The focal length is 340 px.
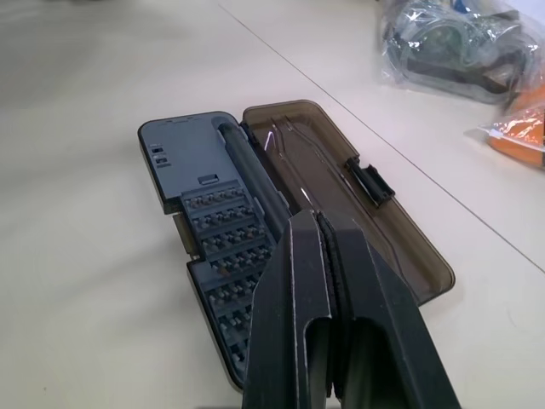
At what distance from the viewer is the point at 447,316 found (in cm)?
22.5

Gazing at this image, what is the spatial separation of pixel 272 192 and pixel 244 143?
50 mm

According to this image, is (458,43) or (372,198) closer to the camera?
(372,198)

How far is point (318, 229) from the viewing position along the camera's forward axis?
7.8 centimetres

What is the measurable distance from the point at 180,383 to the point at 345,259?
0.138 m

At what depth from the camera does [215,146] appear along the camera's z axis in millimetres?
263

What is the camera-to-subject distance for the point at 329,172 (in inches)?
11.23

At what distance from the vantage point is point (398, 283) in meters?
0.066

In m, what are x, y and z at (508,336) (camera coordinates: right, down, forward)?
(0.163, 0.089, 0.225)

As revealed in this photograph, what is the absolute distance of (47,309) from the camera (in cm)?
17.7

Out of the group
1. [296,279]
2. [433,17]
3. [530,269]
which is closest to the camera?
[296,279]

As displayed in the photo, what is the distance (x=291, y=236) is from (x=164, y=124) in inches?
8.80

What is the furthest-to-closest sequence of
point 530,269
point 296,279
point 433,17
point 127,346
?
point 433,17 > point 530,269 > point 127,346 > point 296,279

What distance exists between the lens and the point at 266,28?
1.538 feet

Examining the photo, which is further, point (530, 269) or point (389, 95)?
point (389, 95)

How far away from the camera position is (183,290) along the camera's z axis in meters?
0.198

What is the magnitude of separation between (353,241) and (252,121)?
0.815 ft

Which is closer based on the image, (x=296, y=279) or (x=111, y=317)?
(x=296, y=279)

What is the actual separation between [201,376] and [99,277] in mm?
81

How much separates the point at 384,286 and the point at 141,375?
0.486 feet

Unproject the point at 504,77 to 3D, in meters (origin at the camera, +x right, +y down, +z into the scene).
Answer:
(0.293, -0.159, 0.412)

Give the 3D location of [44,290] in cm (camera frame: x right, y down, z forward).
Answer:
(-12.4, 4.8, 18.2)

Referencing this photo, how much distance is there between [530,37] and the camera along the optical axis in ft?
1.343
